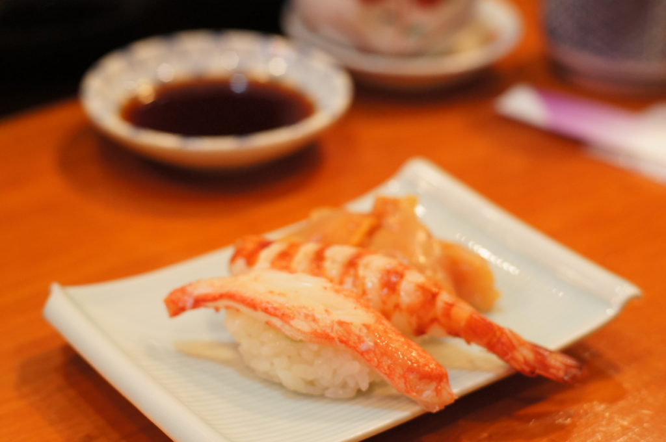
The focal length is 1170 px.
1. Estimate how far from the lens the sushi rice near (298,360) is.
approx. 11.3 inches
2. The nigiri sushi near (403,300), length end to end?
approx. 3.6 inches
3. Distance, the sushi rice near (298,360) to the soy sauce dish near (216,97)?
approx. 6.9 inches
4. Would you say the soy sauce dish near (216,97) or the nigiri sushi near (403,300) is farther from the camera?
the soy sauce dish
